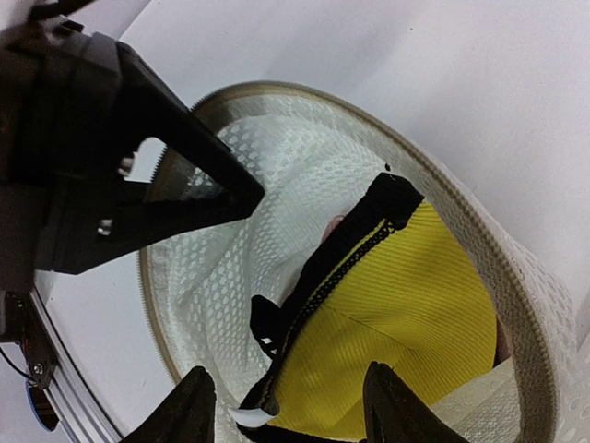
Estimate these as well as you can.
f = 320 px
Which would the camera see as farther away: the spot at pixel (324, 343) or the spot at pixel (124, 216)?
the spot at pixel (324, 343)
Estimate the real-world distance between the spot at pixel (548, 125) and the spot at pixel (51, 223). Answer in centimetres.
around 28.3 cm
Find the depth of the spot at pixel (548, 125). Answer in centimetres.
around 17.2 cm
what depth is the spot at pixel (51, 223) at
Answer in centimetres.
around 6.5 cm
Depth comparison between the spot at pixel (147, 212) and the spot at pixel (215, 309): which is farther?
the spot at pixel (215, 309)
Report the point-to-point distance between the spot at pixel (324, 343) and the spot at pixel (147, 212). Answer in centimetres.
around 8.5 cm
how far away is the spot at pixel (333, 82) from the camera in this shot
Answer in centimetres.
around 23.7 cm
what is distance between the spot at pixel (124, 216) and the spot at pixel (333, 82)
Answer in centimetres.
around 20.4 cm
